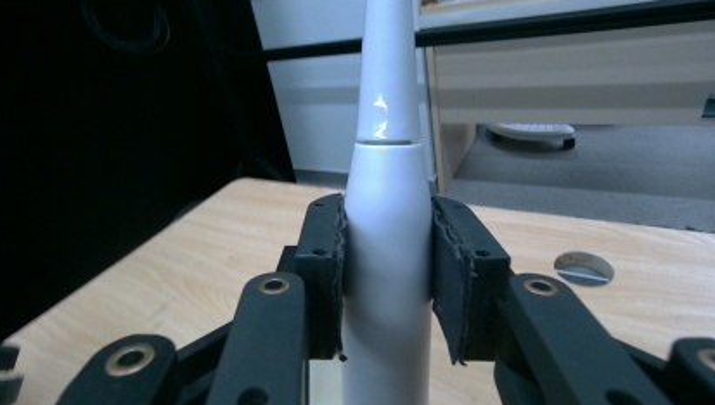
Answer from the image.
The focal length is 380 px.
Operator: From the camera, how far is pixel (691,141)? (Unit: centimetres)
Robot: 152.7
Operator: If I'm looking through this camera, how far away is pixel (445,106)? (Unit: centimetres)
Robot: 138.5
Operator: Determine whether pixel (312,196) is located at a distance greater than 100 centimetres from the camera.
Robot: no
Operator: How far back is pixel (539,160) relative to pixel (51,213), as seen by the camera? (Unit: centimetres)
Robot: 49.1
Operator: How far does pixel (108,307) lie from the point of view of this shot? (Unit: centimetres)
Robot: 44.1
Operator: Where along the depth axis is pixel (662,51), counting from the camera? (Unit: centimetres)
Robot: 102.4
Operator: I'd like to know the distance between pixel (662,51) and pixel (108,307). (Unit: centimetres)
Robot: 137.7
Operator: Let me check the distance from pixel (539,160) to pixel (445,106). (Unit: centimetres)
Robot: 54.2
